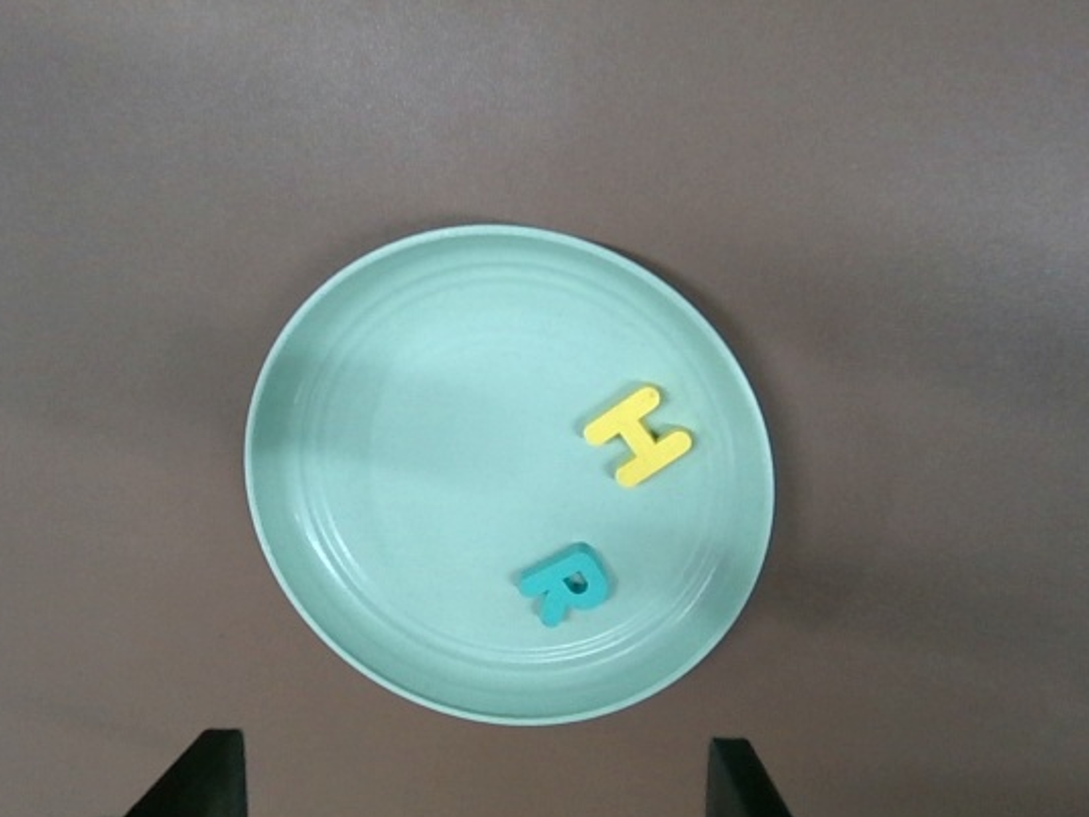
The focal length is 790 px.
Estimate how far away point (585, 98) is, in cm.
26.5
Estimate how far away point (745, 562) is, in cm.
29.0
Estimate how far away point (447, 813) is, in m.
0.39
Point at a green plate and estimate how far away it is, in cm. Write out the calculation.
Pixel: (424, 469)
Edge pixels: (246, 474), (771, 474)
Span in pixels = 771 − 246 = 525 px
Real span ≈ 19.7 cm
Depth = focal length × real span / span in pixels = 790 × 19.7 / 525 = 29.6 cm
